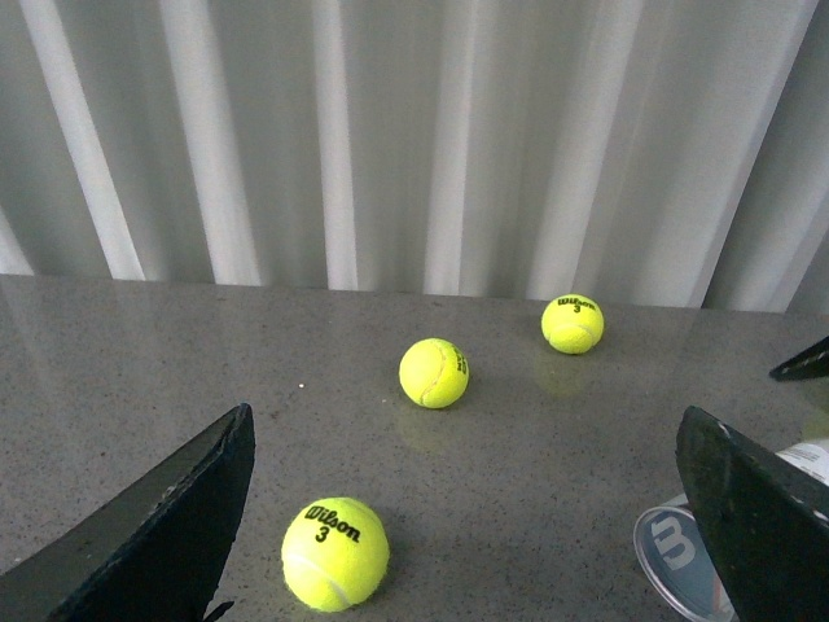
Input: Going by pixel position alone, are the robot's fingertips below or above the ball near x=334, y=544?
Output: above
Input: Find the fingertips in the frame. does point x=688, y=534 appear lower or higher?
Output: lower
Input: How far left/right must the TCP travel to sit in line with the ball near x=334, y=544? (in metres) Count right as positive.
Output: -0.056
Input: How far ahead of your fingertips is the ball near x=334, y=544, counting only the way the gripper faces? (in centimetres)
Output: 12.2
